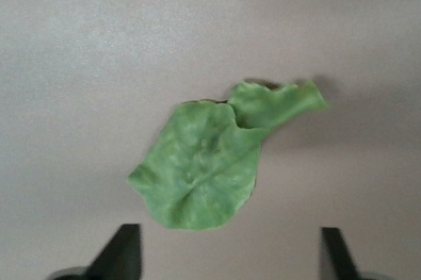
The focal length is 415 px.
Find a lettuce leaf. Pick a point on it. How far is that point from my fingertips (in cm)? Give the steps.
Where the fingertips would meet: pixel (231, 256), depth ≈ 16.4 cm
Lettuce leaf: pixel (214, 165), depth ≈ 27.6 cm
Ahead = object depth - fingertip depth = 27.6 - 16.4 = 11.2 cm
Right of the fingertips ≈ -1.8 cm
Down from the fingertips ≈ -1.9 cm
Straight-line distance = sqrt(ahead^2 + right^2 + down^2) = sqrt(11.2^2 + (-1.8)^2 + (-1.9)^2) = 11.5 cm
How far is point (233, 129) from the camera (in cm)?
26.8
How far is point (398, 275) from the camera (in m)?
0.29
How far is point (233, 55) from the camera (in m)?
0.26
